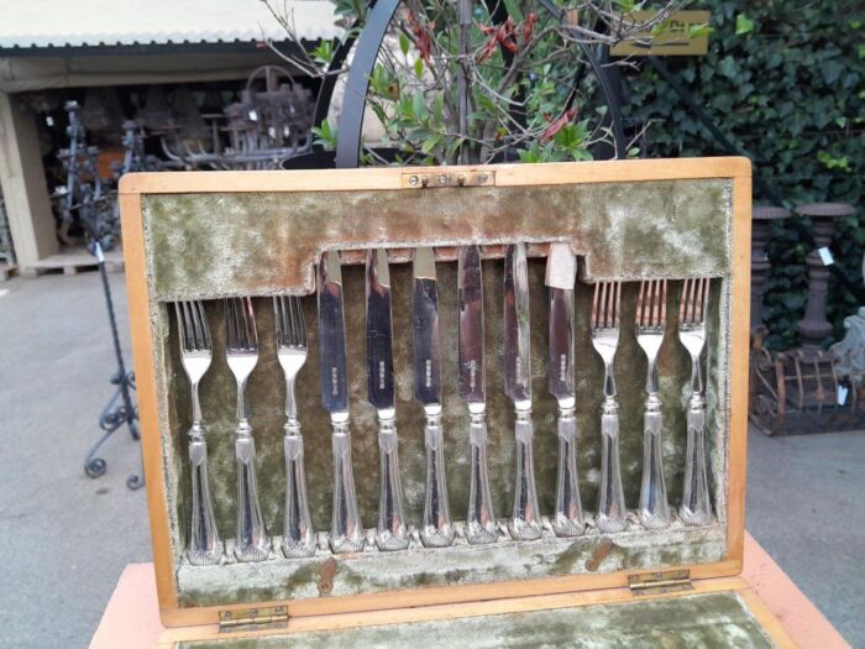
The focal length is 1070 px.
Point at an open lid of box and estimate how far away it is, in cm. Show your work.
Location: (443, 218)
Endpoints: (141, 386), (744, 341)
Size in pixels = √((744 − 141)² + (386 − 341)²) = 605 px
True size ≈ 41.4 cm
Distance = focal length × true size ÷ size in pixels = 1070 × 41.4 ÷ 605 = 73.2 cm
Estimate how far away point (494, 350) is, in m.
0.754
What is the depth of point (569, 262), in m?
0.729
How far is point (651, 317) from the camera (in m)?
0.750
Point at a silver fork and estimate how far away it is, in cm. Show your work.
Location: (245, 444)
Endpoints: (237, 298), (252, 560)
Size in pixels = √((252 − 237)² + (560 − 298)²) = 262 px
True size ≈ 17.9 cm
Distance = focal length × true size ÷ size in pixels = 1070 × 17.9 ÷ 262 = 73.1 cm
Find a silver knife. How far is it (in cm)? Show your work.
Location: (337, 404)
Endpoints: (328, 254), (347, 550)
Size in pixels = √((347 − 328)² + (550 − 254)²) = 297 px
True size ≈ 20.2 cm
Distance = focal length × true size ÷ size in pixels = 1070 × 20.2 ÷ 297 = 72.8 cm
